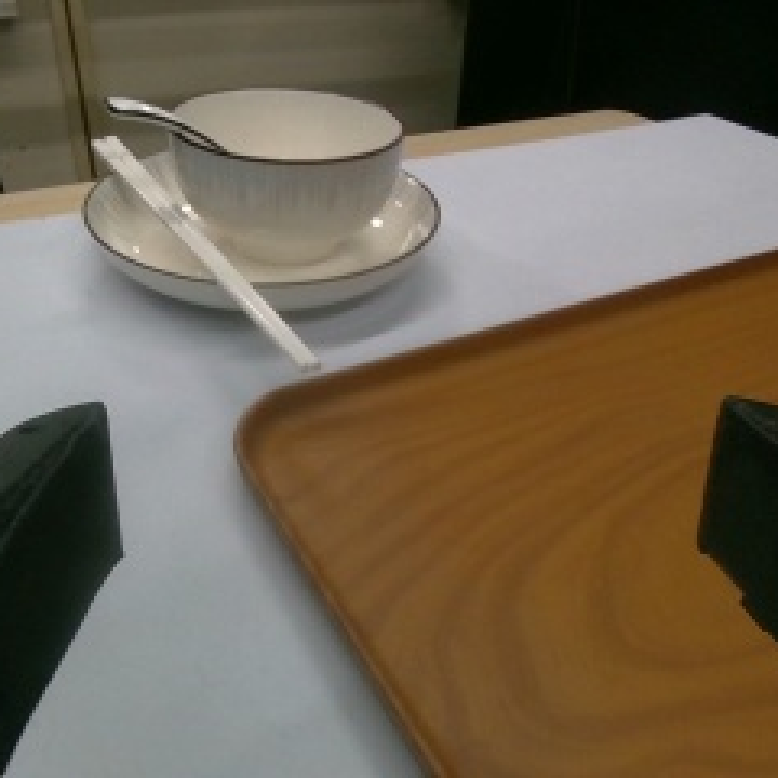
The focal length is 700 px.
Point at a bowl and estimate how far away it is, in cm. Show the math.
Pixel: (290, 189)
Endpoints: (177, 167), (397, 184)
Span in pixels = √((397 − 177)² + (184 − 167)²) = 221 px
Actual span ≈ 10.1 cm
Depth = focal length × actual span ÷ span in pixels = 700 × 10.1 ÷ 221 = 32.0 cm
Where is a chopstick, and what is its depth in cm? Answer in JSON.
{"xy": [199, 244], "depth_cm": 31.0}
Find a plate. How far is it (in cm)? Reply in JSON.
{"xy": [170, 277], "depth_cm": 29.9}
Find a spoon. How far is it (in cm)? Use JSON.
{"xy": [128, 108], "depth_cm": 29.3}
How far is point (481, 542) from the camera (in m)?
0.221
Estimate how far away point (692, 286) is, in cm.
36.2
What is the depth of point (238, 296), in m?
0.277
